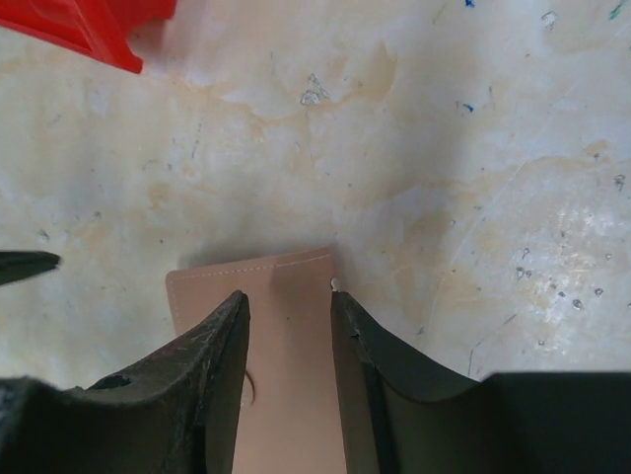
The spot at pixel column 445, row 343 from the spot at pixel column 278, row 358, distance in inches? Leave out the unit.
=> 2.6
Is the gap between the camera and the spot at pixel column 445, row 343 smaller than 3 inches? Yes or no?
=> no
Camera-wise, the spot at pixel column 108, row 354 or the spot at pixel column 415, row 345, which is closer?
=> spot at pixel column 415, row 345
